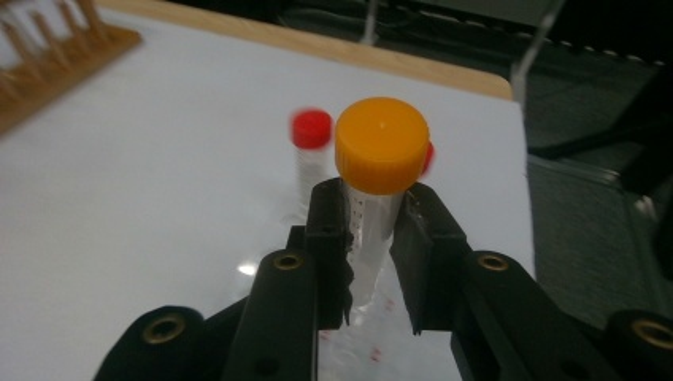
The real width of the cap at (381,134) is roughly 0.016 meters.
